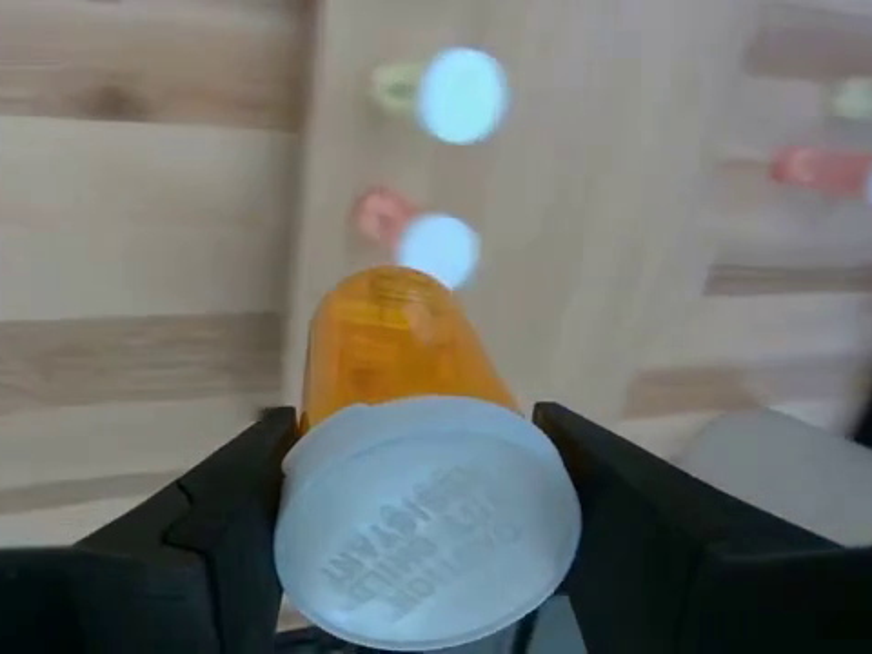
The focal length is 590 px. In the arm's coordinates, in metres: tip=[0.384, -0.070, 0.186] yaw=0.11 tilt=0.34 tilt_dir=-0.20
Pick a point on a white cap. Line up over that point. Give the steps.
White cap: pixel (429, 533)
Spot straight below the gripper: (410, 435)
Error right in the picture ~ -0.010 m (measured in the arm's xy plane; from this camera angle, the point appears right of the landing spot)
Error up in the picture ~ 0.004 m
Picture right, in the arm's axes = (cos(yaw), sin(yaw)) = (cos(0.11), sin(0.11)) = (0.994, 0.110)
Picture up, in the arm's axes = (-sin(yaw), cos(yaw)) = (-0.110, 0.994)
Move = error right * picture right + error up * picture up = -0.010 * (0.994, 0.110) + 0.004 * (-0.110, 0.994) = (-0.010, 0.003) m
Target = tip + move = (0.384, -0.070) + (-0.010, 0.003) = (0.374, -0.067) m
Length of the move = sqrt((-0.010)**2 + 0.003**2) = 0.010 m
Lined up before the move (within 0.02 m)? 0.010 < 0.02, so yes
